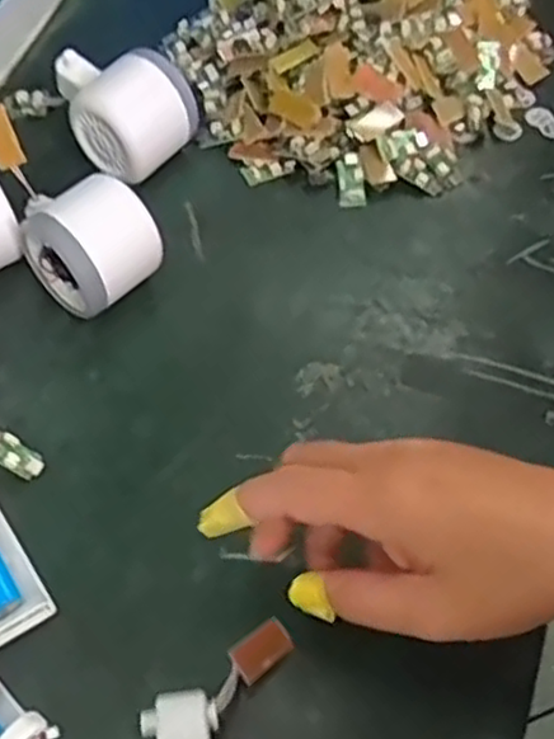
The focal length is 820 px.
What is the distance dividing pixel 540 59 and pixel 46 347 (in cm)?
36.8

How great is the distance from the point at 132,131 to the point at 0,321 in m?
0.132

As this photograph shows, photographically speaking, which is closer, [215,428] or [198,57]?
[215,428]

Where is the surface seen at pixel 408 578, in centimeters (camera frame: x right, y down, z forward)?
(4.8, 7.6, 29.2)

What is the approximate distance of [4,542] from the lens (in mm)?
367

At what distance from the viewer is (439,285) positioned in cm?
46.5

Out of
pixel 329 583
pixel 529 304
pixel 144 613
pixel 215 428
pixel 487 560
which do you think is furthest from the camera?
pixel 529 304

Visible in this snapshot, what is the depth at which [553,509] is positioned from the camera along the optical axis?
11.29 inches

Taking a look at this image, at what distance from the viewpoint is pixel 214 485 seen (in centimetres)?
39.4

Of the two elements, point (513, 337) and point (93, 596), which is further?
point (513, 337)

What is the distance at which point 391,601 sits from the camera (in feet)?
0.963

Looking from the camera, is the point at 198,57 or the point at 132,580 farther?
the point at 198,57

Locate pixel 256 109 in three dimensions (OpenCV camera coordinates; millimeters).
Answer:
(-14, -159, 531)

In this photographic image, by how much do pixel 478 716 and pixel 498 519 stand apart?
0.099 metres

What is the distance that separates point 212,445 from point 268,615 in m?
0.092

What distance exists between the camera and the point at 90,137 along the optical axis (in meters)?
0.492

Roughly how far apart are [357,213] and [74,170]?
6.75 inches

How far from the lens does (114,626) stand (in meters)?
0.350

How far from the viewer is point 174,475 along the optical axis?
0.396 m

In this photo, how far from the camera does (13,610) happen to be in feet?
1.138

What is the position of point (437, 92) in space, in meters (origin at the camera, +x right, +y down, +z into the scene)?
(0.097, -0.166, 0.525)

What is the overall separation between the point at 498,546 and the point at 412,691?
9.0cm

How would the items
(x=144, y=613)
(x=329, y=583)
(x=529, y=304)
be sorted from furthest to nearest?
(x=529, y=304) > (x=144, y=613) > (x=329, y=583)
